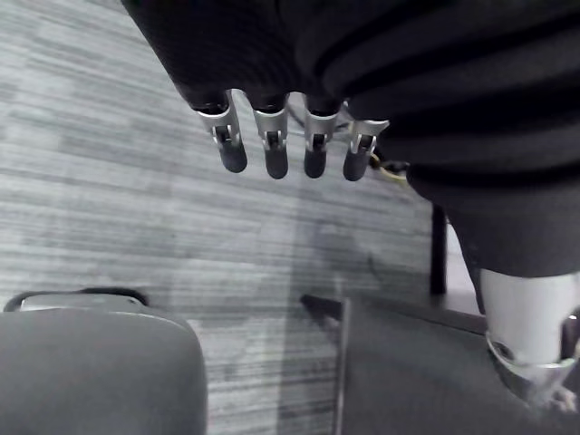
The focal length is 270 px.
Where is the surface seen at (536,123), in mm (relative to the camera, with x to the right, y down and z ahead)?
(40, -17, 46)

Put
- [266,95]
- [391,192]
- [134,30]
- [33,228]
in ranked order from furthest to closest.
[391,192] → [134,30] → [33,228] → [266,95]

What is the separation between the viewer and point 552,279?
84mm

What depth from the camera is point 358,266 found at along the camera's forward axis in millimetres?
746

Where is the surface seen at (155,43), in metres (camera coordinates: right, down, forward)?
(-0.035, -0.045, 0.067)

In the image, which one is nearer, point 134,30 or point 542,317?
point 542,317

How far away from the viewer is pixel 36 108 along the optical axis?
49.0cm

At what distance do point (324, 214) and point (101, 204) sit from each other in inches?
19.11

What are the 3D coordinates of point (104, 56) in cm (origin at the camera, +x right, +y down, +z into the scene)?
(-38.7, -33.7, 54.4)

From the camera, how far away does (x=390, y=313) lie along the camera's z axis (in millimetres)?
344

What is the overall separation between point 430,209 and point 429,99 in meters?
0.91

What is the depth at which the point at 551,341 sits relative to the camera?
0.11 m

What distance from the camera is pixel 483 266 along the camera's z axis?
0.09 m

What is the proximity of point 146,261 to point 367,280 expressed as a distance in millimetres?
542

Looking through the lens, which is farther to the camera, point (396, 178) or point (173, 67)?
point (396, 178)

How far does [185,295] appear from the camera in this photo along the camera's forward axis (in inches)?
22.23

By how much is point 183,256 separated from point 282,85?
0.55 m

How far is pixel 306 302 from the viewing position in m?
0.67

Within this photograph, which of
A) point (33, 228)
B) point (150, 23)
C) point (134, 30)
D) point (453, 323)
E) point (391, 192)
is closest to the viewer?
point (150, 23)

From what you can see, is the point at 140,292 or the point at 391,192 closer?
the point at 140,292

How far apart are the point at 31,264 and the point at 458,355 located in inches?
25.42

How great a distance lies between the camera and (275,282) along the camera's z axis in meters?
0.65

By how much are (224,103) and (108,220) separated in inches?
21.05
